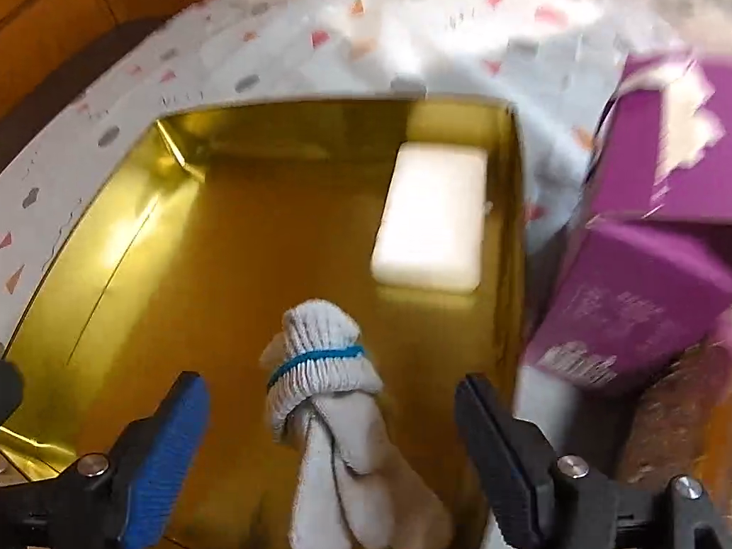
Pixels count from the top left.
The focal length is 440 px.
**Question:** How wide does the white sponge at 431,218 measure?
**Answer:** 58 millimeters

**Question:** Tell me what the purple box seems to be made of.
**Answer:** The purple box seems to be made of cardboard.

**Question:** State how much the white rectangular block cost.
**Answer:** I can't tell what the white block cost from the photo.

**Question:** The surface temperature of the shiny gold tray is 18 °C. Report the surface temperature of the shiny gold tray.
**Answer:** The surface temperature of the shiny gold tray is 18 °C.

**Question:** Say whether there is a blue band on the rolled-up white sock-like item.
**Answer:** Yes, there is a blue band around its ribbed cuff.

